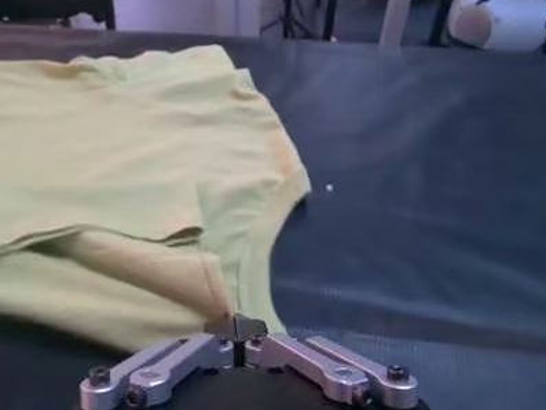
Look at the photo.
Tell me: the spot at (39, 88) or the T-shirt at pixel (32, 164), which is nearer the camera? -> The T-shirt at pixel (32, 164), I think.
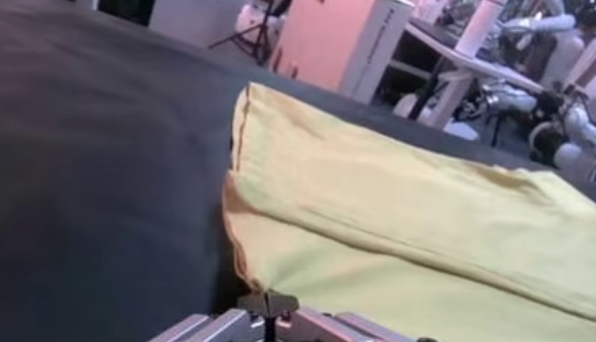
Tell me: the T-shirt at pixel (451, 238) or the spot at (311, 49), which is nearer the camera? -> The T-shirt at pixel (451, 238), I think.
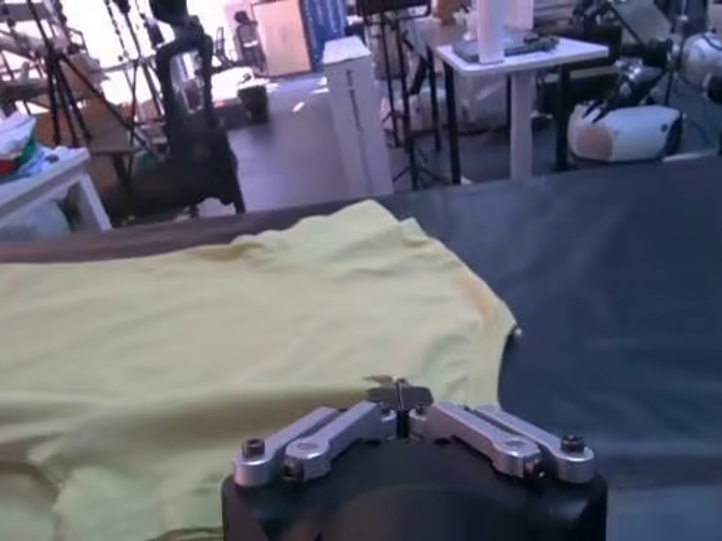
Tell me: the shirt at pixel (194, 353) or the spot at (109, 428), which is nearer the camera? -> The spot at (109, 428), I think.
